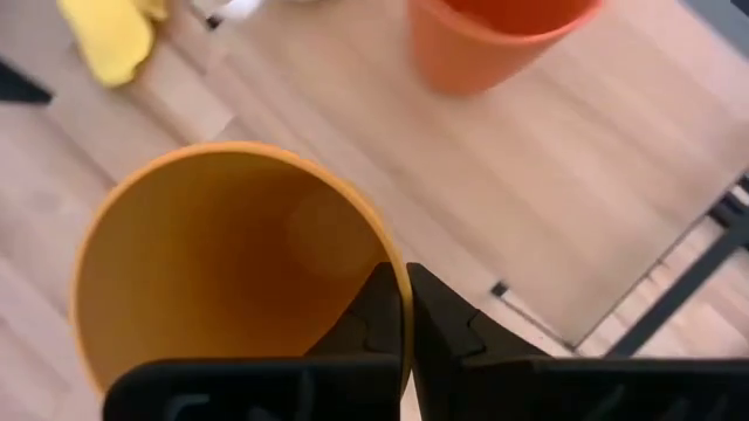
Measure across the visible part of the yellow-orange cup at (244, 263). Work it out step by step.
Real size ≈ 7.9 cm
Edges: (76, 269), (401, 258)
Apparent size = √((401 - 76)² + (269 - 258)²) = 325 px
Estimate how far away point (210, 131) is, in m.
0.39
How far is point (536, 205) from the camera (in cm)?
23.0
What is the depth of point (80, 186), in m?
0.39
